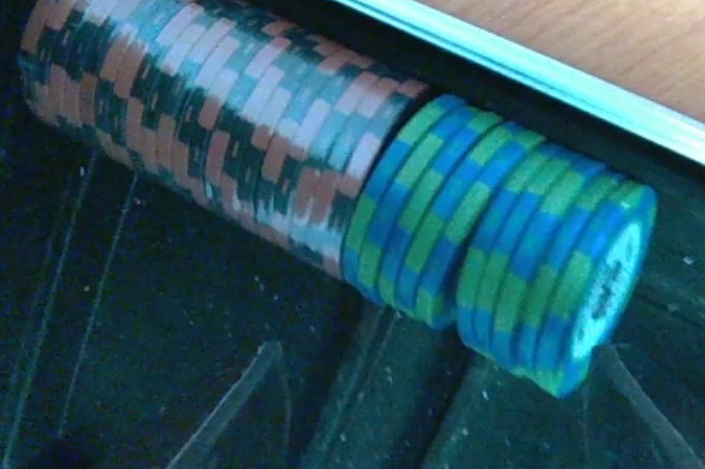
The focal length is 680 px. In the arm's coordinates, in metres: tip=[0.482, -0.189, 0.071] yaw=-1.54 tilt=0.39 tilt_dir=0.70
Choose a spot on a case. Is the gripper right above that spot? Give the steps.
Case: pixel (97, 414)
Spot straight below the gripper: (463, 340)
Gap right in the image: about -0.103 m
Gap up in the image: about -0.045 m
Image right, in the arm's axes = (cos(yaw), sin(yaw)) = (cos(-1.54), sin(-1.54)) = (0.031, -1.000)
Image up, in the arm's axes = (-sin(yaw), cos(yaw)) = (1.000, 0.031)
Move = gap right * image right + gap up * image up = -0.103 * (0.031, -1.000) + (-0.045) * (1.000, 0.031) = (-0.048, 0.102) m
Goal = tip + move = (0.482, -0.189) + (-0.048, 0.102) = (0.434, -0.087) m
Length of the move = sqrt((-0.048)^2 + 0.102^2) = 0.113 m
Lined up (within 0.02 m)? 0.113 >= 0.02, so no
